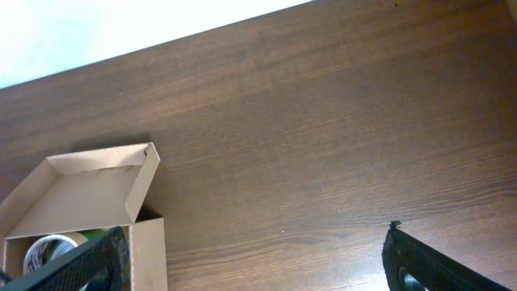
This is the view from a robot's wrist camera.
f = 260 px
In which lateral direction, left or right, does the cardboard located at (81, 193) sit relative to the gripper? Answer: Left.
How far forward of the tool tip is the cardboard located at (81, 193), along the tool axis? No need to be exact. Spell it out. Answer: Twenty-eight centimetres.
